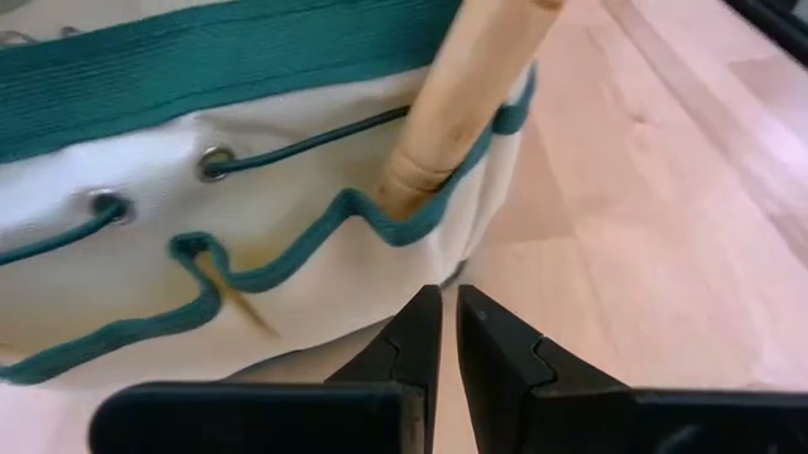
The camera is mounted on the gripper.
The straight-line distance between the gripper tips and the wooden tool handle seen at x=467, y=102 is 5.3 cm.
